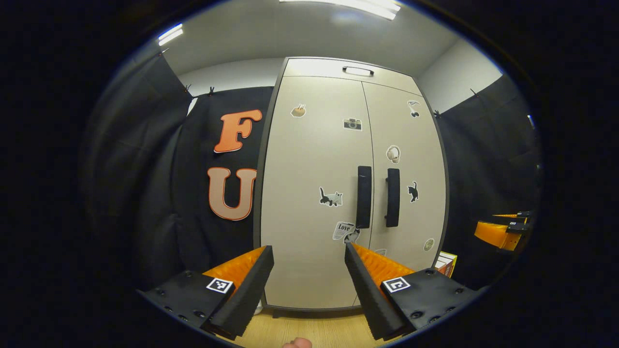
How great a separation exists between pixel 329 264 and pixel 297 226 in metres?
0.134

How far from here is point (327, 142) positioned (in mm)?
369

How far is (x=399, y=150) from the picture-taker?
362 mm

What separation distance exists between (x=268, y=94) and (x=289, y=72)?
654mm

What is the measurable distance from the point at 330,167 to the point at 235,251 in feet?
2.801

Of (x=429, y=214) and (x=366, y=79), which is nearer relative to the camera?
(x=429, y=214)

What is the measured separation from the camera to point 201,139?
838 millimetres

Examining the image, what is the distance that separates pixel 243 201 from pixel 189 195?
0.369m

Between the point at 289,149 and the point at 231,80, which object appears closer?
the point at 289,149

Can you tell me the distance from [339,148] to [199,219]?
94.3 cm

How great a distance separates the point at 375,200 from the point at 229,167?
0.800 m

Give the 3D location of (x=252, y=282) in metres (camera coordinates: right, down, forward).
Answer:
(-0.039, 0.085, 0.078)

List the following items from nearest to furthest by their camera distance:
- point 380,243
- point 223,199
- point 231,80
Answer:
point 380,243 → point 223,199 → point 231,80

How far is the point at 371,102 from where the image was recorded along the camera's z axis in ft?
1.308

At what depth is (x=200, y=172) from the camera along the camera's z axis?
0.804 m

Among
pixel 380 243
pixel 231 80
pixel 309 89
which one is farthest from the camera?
pixel 231 80

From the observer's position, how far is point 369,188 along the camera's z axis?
1.050ft

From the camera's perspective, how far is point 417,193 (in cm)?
34.0

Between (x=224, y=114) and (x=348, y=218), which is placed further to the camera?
(x=224, y=114)

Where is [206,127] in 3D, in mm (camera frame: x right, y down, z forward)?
(-720, -382, 864)

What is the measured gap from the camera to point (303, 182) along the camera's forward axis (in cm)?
34.8

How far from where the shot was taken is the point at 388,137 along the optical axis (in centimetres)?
37.1

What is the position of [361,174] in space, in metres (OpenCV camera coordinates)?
(0.114, -0.003, 0.325)
